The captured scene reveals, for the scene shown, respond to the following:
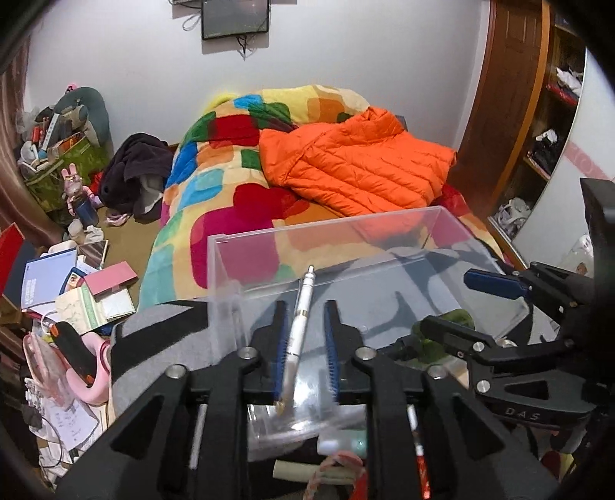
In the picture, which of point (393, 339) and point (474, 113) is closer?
point (393, 339)

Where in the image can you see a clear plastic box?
(434, 219)

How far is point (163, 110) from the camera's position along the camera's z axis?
1.153 metres

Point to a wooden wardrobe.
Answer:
(511,115)

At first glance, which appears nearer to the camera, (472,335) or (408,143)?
(472,335)

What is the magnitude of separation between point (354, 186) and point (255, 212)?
0.216m

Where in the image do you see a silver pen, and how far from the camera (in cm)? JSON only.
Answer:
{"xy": [300, 327], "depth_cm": 19.8}

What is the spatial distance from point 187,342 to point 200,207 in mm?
339

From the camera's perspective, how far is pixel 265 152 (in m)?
0.570

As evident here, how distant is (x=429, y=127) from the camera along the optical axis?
1795 mm

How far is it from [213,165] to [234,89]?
1080 millimetres

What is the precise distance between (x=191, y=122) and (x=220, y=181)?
3.921 feet

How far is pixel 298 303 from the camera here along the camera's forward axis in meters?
0.217

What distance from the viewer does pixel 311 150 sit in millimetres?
500

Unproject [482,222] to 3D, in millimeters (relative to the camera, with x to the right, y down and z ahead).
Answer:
(1188, -180, 1279)

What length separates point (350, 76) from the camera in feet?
4.393

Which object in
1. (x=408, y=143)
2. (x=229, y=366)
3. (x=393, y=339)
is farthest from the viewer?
(x=408, y=143)

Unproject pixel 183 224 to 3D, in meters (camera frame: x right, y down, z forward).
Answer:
(-0.252, -0.049, 0.429)

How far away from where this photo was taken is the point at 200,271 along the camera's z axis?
13.74 inches

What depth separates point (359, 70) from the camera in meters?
1.313
